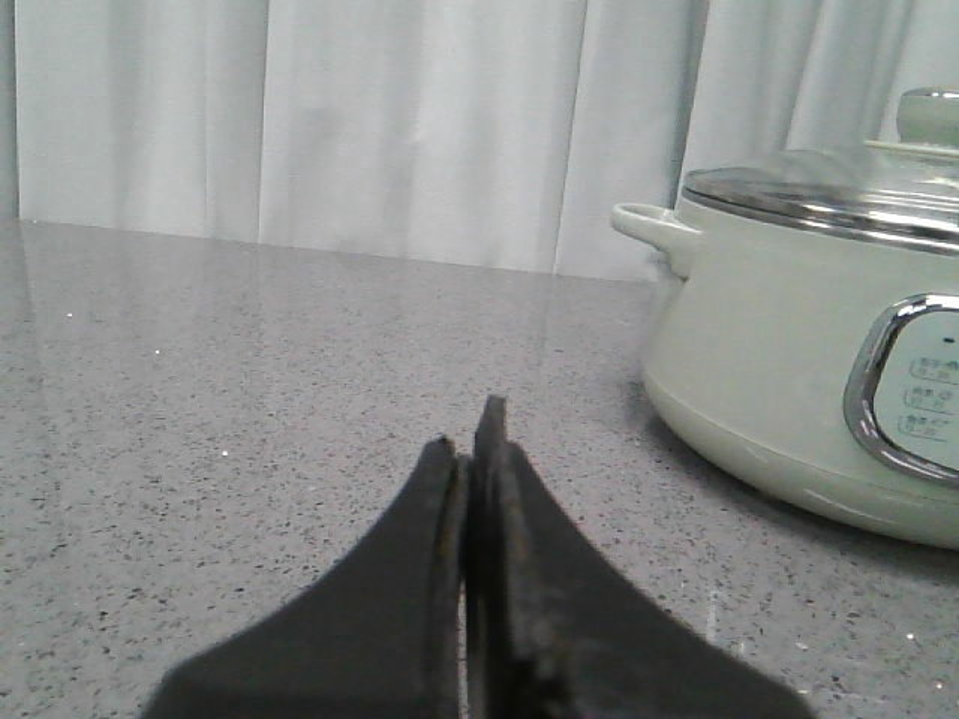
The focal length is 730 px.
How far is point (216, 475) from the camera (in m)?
0.326
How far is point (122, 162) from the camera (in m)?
0.765
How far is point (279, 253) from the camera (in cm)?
75.4
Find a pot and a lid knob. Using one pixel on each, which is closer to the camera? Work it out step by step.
Pot: pixel (800, 363), depth ≈ 30.6 cm
Lid knob: pixel (926, 119), depth ≈ 35.4 cm
Comparison: 30.6 < 35.4
Closer to the camera: pot
